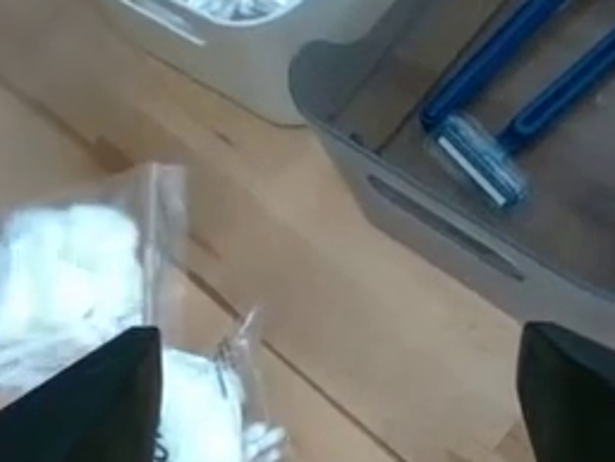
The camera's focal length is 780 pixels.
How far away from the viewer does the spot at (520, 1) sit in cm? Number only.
33.9
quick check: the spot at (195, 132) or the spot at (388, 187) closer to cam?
spot at (388, 187)
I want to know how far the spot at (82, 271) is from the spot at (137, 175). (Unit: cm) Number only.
5.5
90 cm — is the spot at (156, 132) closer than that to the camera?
yes
